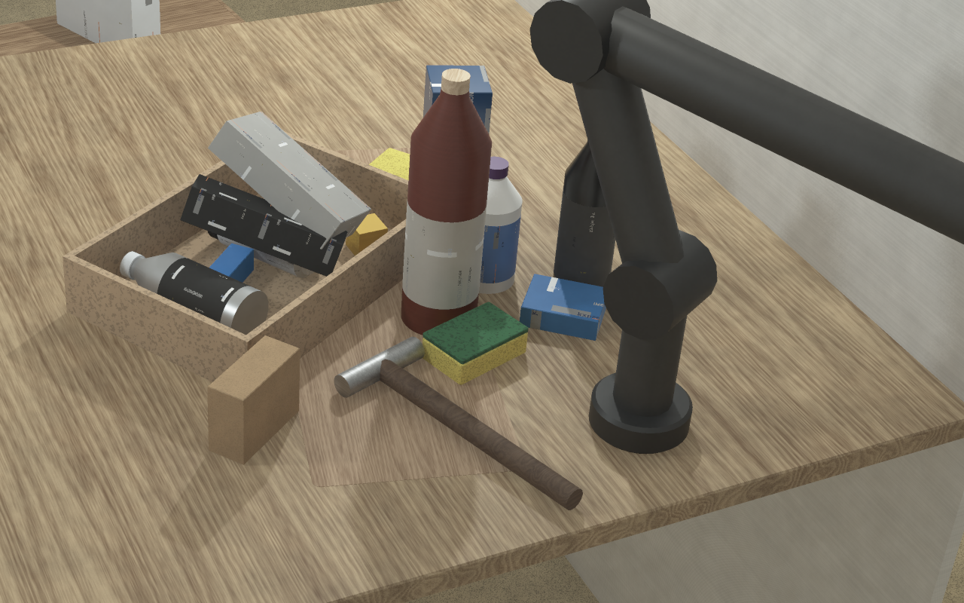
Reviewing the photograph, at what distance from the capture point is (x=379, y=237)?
2.08 meters

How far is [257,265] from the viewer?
6.745 feet

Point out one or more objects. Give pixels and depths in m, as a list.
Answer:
- box (288,176): 1.949 m

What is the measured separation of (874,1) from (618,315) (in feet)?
1.64

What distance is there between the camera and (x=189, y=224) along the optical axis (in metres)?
2.08

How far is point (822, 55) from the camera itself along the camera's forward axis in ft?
6.71

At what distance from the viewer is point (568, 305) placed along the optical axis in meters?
1.99

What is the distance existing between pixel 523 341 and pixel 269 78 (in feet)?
2.36

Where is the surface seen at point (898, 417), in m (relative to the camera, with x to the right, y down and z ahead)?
(0.460, 0.127, 1.908)

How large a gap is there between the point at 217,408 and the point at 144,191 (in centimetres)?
53.2

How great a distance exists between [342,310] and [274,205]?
14.2 cm

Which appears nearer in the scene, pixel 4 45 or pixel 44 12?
pixel 4 45

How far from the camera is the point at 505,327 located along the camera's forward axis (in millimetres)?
1933

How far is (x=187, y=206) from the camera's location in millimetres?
1944

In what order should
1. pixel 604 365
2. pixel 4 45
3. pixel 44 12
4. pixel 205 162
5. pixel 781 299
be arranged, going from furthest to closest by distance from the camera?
pixel 44 12, pixel 4 45, pixel 205 162, pixel 781 299, pixel 604 365

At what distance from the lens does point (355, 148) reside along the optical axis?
90.90 inches

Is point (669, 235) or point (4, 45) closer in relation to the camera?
point (669, 235)

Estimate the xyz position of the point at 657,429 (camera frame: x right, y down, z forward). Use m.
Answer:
(0.183, 0.133, 1.804)
